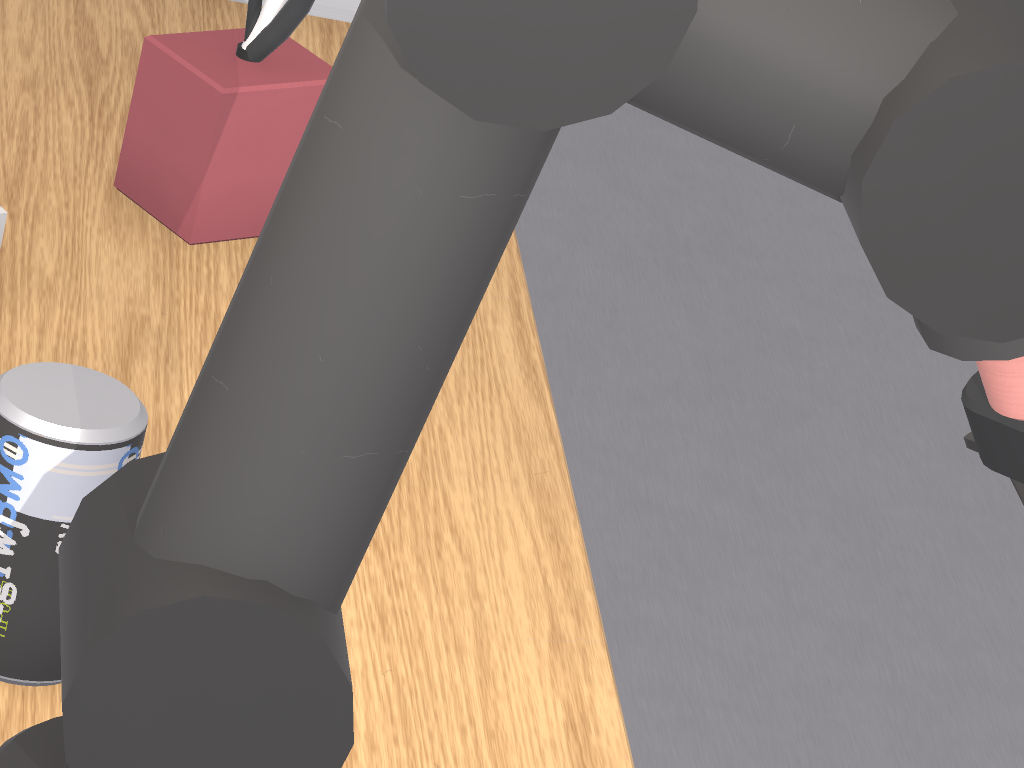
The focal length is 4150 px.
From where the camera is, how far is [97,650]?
4.926ft

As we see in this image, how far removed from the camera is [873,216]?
145.1 centimetres

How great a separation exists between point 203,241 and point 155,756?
2.210ft

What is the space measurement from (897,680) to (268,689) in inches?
86.68

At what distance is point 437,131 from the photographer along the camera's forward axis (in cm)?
144.4

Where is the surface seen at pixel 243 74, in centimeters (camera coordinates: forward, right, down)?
(214.7, -13.9, -16.0)

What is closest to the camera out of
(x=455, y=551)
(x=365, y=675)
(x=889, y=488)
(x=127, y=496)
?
(x=127, y=496)

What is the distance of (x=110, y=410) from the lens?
5.561ft

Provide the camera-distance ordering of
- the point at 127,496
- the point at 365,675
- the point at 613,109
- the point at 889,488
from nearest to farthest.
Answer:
the point at 613,109 → the point at 127,496 → the point at 365,675 → the point at 889,488

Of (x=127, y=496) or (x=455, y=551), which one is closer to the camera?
(x=127, y=496)

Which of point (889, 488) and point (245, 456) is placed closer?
point (245, 456)

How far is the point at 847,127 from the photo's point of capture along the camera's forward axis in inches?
57.34

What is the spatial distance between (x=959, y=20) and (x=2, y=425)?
44.5cm

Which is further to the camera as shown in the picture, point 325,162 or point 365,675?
point 365,675

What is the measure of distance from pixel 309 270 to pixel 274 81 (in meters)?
0.686

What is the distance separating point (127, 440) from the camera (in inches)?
66.37

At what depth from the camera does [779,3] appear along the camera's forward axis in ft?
4.727

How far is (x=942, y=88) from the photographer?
1432 millimetres

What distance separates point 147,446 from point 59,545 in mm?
255

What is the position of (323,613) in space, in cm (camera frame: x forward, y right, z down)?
(153.3, -7.0, 8.5)

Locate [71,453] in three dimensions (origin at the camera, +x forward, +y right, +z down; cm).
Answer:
(167.4, -17.8, 2.8)

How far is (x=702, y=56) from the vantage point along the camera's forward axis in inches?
56.68

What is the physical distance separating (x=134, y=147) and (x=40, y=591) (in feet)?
1.729
